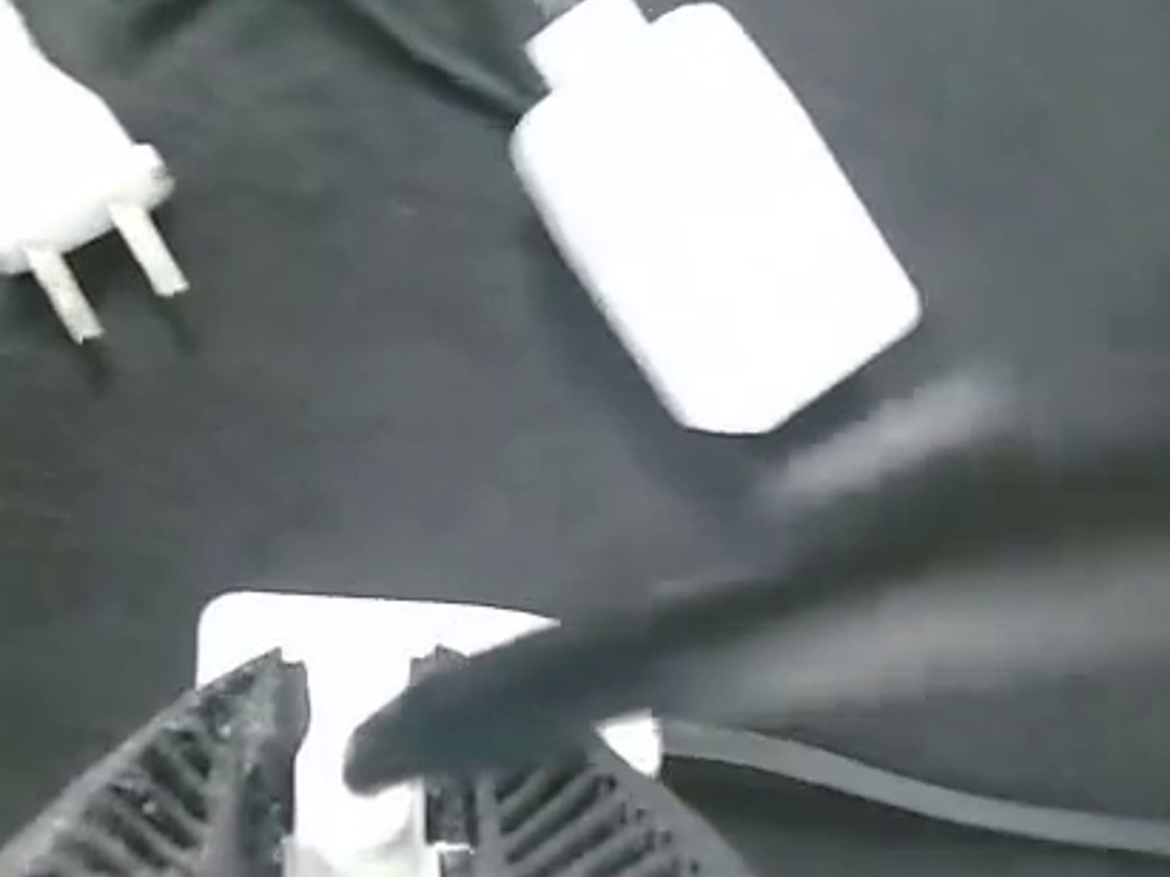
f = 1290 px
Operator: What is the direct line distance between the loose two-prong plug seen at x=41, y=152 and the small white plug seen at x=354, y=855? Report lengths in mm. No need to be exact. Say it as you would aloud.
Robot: one hundred three millimetres
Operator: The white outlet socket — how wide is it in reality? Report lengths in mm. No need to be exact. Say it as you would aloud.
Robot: thirty-five millimetres
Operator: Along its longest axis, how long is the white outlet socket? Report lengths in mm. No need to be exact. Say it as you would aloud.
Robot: fifty-nine millimetres
